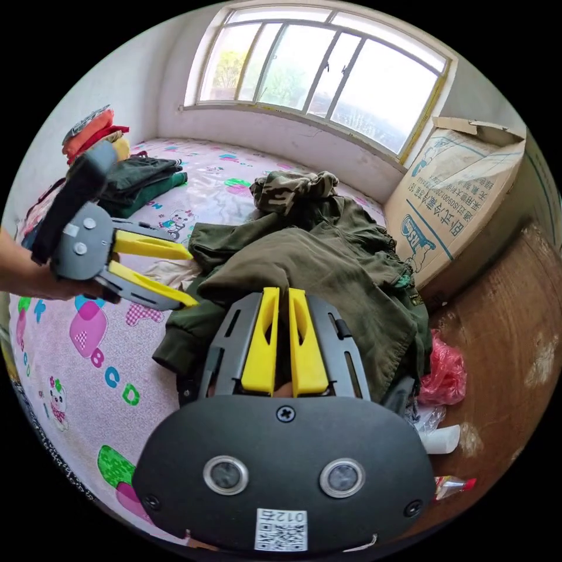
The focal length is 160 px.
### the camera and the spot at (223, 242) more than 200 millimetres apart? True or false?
True.

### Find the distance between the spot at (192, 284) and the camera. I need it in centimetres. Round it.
43

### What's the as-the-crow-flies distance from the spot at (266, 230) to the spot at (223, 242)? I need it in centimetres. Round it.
15

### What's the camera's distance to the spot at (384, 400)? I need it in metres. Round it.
0.25

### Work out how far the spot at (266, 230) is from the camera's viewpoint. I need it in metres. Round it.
0.55

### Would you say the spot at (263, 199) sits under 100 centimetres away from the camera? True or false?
True.

